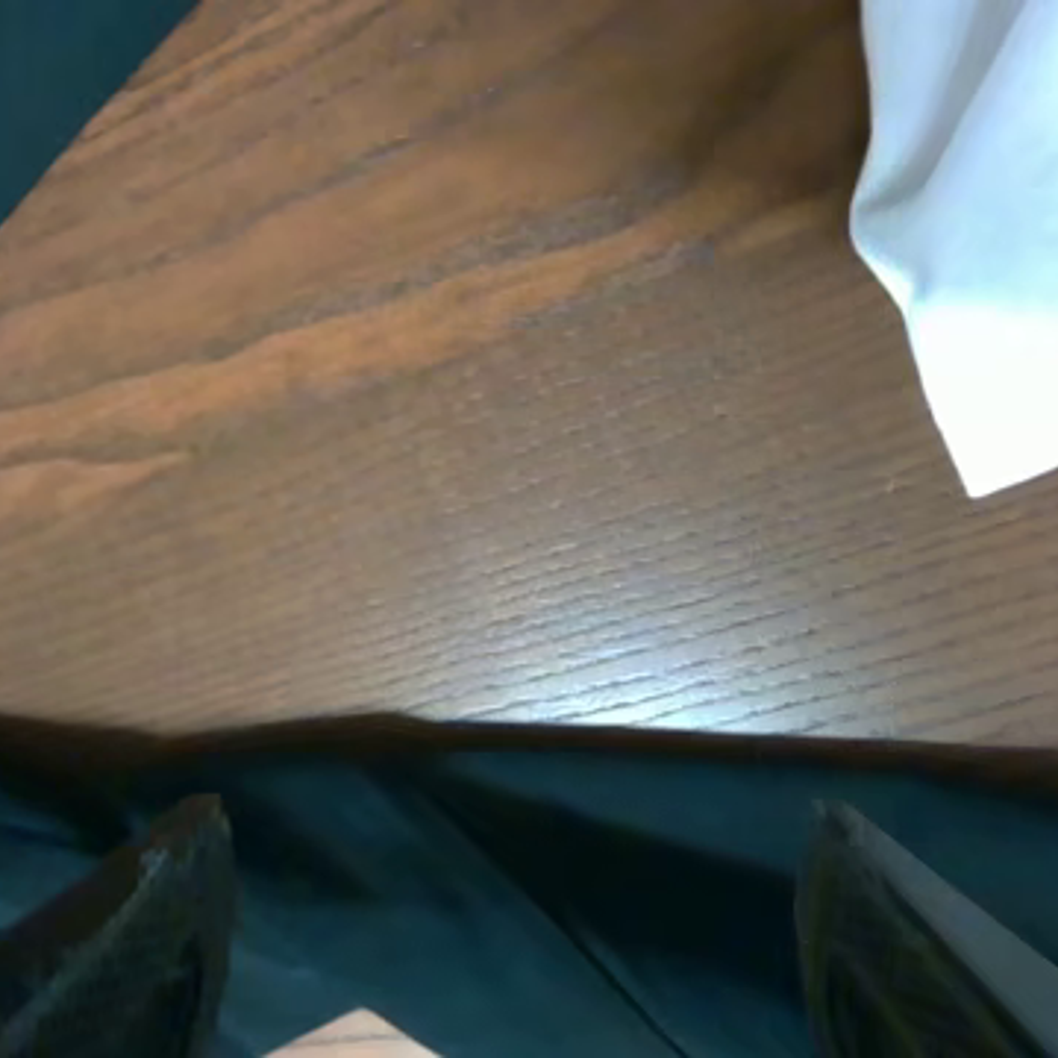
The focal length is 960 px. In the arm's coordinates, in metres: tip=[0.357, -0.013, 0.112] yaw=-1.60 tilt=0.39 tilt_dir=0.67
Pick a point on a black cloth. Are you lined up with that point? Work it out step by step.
Black cloth: at (530, 897)
Going straight down, the gripper lands at: (662, 610)
Error right in the picture ≈ -0.028 m
Error up in the picture ≈ -0.069 m
Picture right, in the arm's axes = (cos(yaw), sin(yaw)) = (cos(-1.60), sin(-1.60)) = (-0.029, -1.000)
Picture up, in the arm's axes = (-sin(yaw), cos(yaw)) = (1.000, -0.029)
Move = error right × picture right + error up × picture up = -0.028 × (-0.029, -1.000) + (-0.069) × (1.000, -0.029) = (-0.068, 0.030) m
Target = tip + move = (0.357, -0.013) + (-0.068, 0.030) = (0.289, 0.017) m
Length of the move = √((-0.068)² + 0.030²) = 0.074 m
Lined up (within 0.02 m)? 0.074 ≥ 0.02, so no
